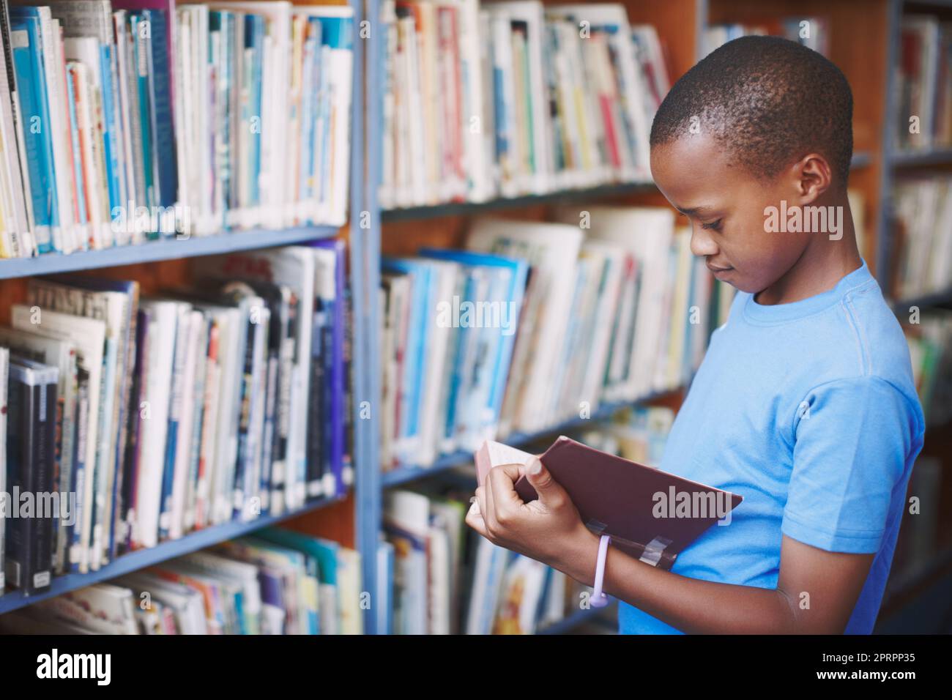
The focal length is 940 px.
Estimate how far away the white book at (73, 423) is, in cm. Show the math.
Opposite edges: (58, 311), (58, 574)
Physical size: about 33.4 cm
Size in the image = 574 - 311 = 263 px
Distance = focal length * physical size / size in the image = 940 * 33.4 / 263 = 119.4 cm
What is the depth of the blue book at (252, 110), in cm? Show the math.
Opposite edges: (255, 15), (250, 206)
Physical size: about 27.2 cm
Size in the image = sqrt((255 - 250)^2 + (206 - 15)^2) = 191 px
Distance = focal length * physical size / size in the image = 940 * 27.2 / 191 = 133.9 cm
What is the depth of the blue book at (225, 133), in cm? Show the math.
Opposite edges: (225, 10), (225, 228)
Physical size: about 30.2 cm
Size in the image = 228 - 10 = 218 px
Distance = focal length * physical size / size in the image = 940 * 30.2 / 218 = 130.2 cm
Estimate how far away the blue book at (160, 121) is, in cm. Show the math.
Opposite edges: (156, 8), (170, 208)
Physical size: about 26.0 cm
Size in the image = sqrt((170 - 156)^2 + (208 - 8)^2) = 200 px
Distance = focal length * physical size / size in the image = 940 * 26.0 / 200 = 122.2 cm
